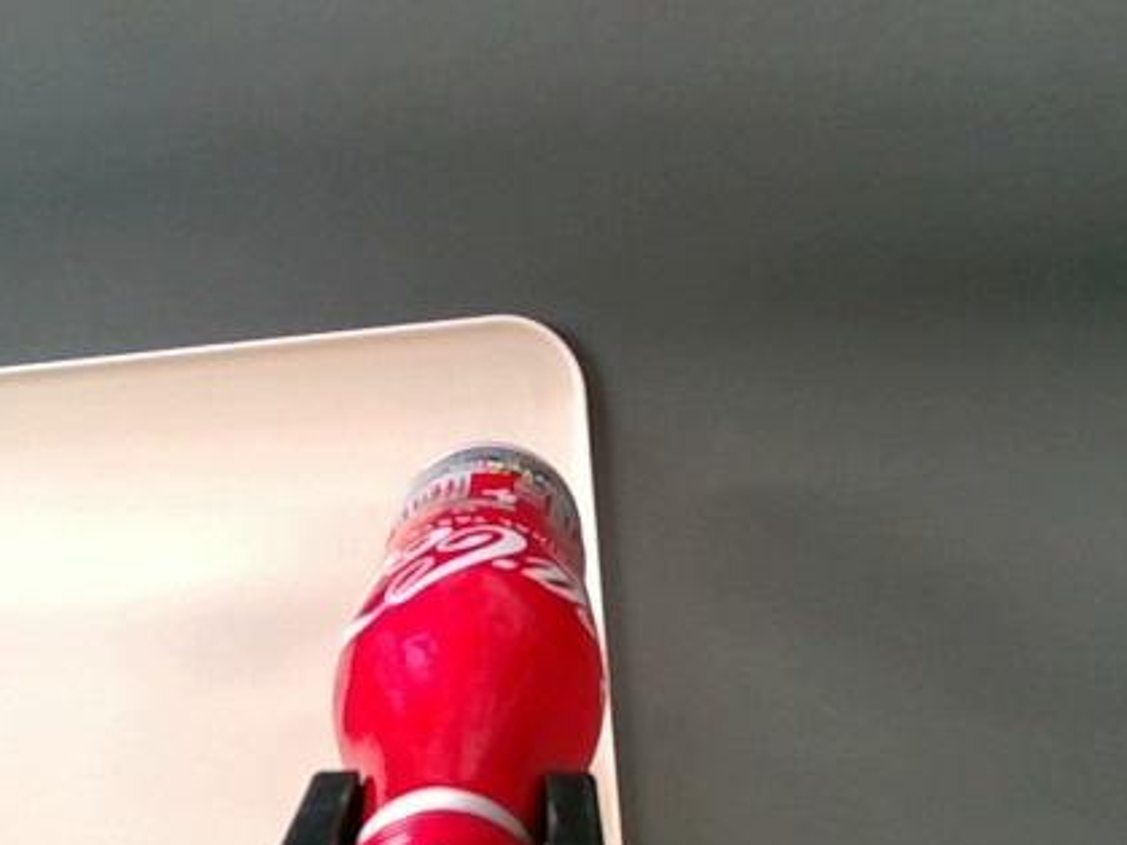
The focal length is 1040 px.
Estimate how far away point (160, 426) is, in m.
0.466
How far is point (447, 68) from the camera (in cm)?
43.9
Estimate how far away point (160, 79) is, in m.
0.458
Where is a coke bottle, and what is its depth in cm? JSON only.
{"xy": [466, 714], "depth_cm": 14.9}
